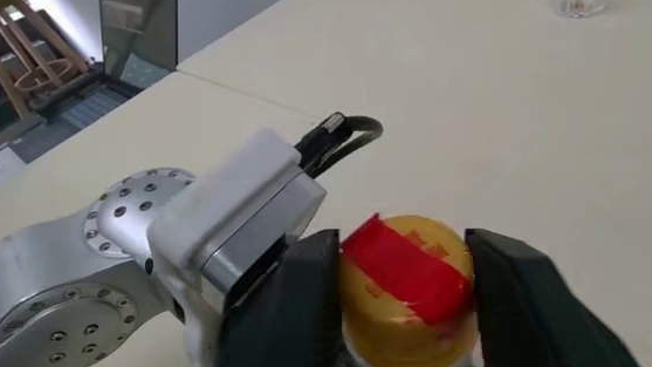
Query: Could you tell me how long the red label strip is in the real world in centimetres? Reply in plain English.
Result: The longest measurement of the red label strip is around 2.8 cm.
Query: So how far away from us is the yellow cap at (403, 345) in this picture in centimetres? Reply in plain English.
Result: The yellow cap at (403, 345) has a depth from the camera of 9.0 cm.
